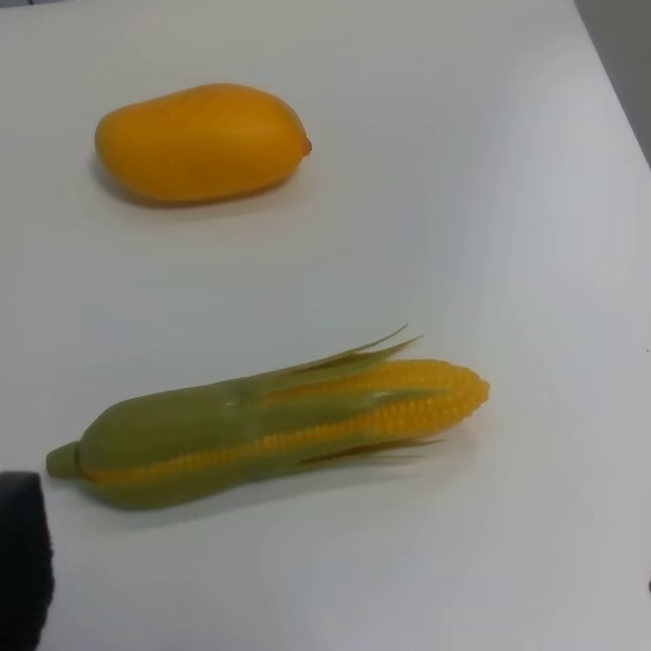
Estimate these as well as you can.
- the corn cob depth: 36.4 cm
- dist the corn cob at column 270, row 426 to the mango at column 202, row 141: 17.3 cm
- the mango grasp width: 6.3 cm
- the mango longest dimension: 11.7 cm
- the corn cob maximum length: 20.1 cm
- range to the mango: 44.6 cm
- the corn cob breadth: 4.7 cm
